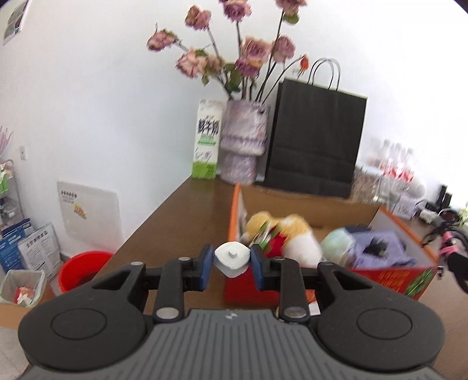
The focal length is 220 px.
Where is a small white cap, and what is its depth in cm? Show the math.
Location: (232, 259)
Opposite edges: (220, 270), (244, 245)
Apparent size = √((244 − 220)² + (270 − 245)²) = 35 px
Real size ≈ 2.2 cm
Depth = focal length × real size / apparent size = 220 × 2.2 / 35 = 13.8 cm
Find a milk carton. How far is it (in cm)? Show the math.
Location: (206, 140)
Opposite edges: (194, 138), (219, 141)
Apparent size = √((219 − 194)² + (141 − 138)²) = 25 px
Real size ≈ 7.1 cm
Depth = focal length × real size / apparent size = 220 × 7.1 / 25 = 62.5 cm
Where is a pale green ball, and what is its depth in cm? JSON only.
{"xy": [336, 243], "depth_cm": 28.7}
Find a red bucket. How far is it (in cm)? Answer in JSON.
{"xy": [82, 269], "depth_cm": 83.0}
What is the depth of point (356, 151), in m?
0.541
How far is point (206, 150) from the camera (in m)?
0.624
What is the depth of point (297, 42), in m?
0.556
